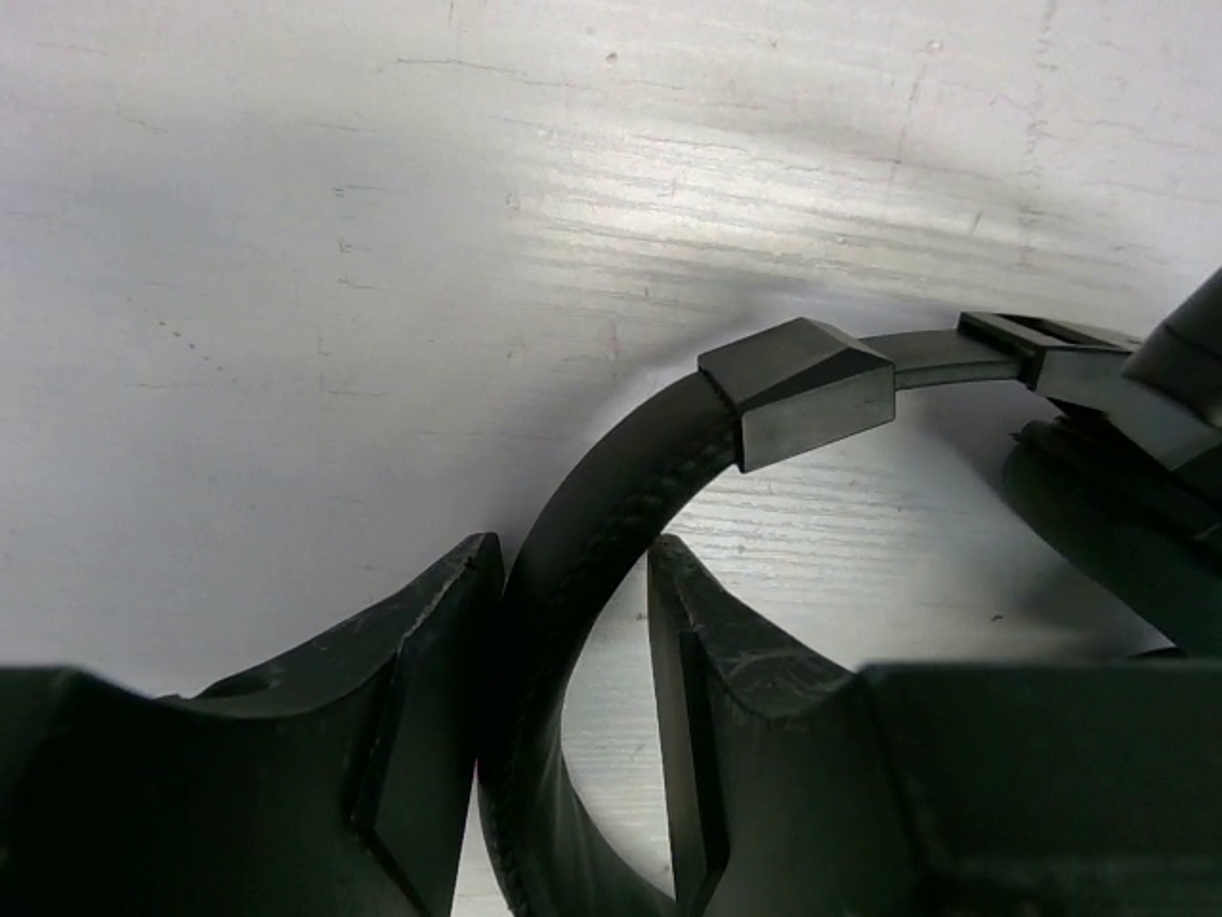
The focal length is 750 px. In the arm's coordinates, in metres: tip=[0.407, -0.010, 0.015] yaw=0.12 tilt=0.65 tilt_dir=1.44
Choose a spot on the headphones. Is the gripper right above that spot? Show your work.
Headphones: pixel (1117, 482)
Where the gripper would land: (569, 549)
Error right in the image: about 0.095 m
Error up in the image: about 0.017 m
Image right, in the arm's axes = (cos(yaw), sin(yaw)) = (cos(0.12), sin(0.12)) = (0.993, 0.120)
Image up, in the arm's axes = (-sin(yaw), cos(yaw)) = (-0.120, 0.993)
Move = error right * image right + error up * image up = 0.095 * (0.993, 0.120) + 0.017 * (-0.120, 0.993) = (0.092, 0.028) m
New position = tip + move = (0.407, -0.010) + (0.092, 0.028) = (0.499, 0.018) m
Length of the move = sqrt(0.092^2 + 0.028^2) = 0.096 m
Lined up (within 0.02 m)? 0.096 >= 0.02, so no
